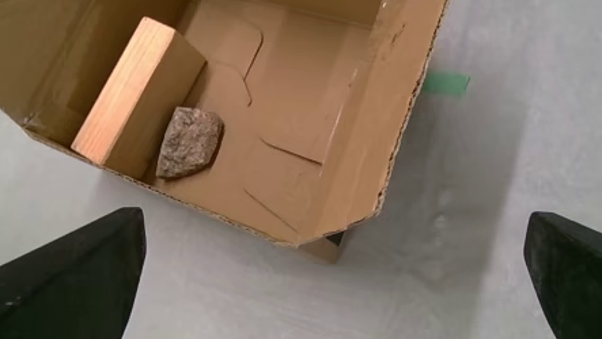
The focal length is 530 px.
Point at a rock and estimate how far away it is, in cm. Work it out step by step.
Position in the image: (195, 130)
Edge pixels: (182, 176), (199, 110)
Size in the image = √((199 - 182)² + (176 - 110)²) = 68 px
Real size ≈ 5.3 cm
Depth = focal length · real size / size in the image = 530 · 5.3 / 68 = 41.3 cm
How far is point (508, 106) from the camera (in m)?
0.37
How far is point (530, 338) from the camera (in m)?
0.32
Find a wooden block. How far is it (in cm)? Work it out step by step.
Position in the image: (159, 66)
Edge pixels: (104, 164), (178, 33)
Size in the image = √((178 - 104)² + (164 - 33)²) = 150 px
Real size ≈ 11.3 cm
Depth = focal length · real size / size in the image = 530 · 11.3 / 150 = 39.9 cm
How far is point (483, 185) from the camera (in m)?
0.36
